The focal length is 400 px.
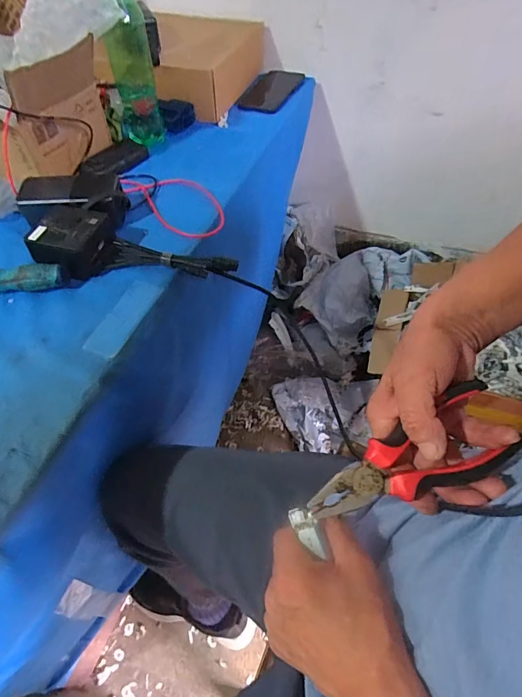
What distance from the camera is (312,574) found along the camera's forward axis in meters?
0.260

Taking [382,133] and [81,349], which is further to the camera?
[382,133]

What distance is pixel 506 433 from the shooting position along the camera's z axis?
0.280m

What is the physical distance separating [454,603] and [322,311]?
888mm

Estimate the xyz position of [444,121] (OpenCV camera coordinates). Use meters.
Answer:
(0.357, -0.442, 0.822)

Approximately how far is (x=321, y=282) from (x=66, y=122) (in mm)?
674

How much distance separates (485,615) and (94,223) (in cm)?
51.3

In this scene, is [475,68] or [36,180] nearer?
[36,180]

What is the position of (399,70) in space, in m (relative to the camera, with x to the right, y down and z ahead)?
(0.255, -0.516, 0.780)

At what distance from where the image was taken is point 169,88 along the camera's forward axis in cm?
71.2

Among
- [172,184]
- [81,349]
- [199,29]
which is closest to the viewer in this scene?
[81,349]

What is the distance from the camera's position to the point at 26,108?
0.515m

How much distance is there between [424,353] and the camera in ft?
0.912

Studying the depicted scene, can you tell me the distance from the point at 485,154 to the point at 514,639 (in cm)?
91.5

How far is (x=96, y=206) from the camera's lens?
49.9cm

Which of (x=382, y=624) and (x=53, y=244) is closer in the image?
(x=382, y=624)

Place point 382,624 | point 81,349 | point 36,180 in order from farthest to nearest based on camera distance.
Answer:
1. point 36,180
2. point 81,349
3. point 382,624

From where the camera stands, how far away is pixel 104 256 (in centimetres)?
48.1

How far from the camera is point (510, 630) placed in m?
0.208

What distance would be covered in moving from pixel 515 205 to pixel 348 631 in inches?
38.37

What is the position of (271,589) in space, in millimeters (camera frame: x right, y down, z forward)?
(7, 166, 267)

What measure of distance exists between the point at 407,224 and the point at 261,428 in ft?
2.058

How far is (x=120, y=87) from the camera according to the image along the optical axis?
2.067 ft
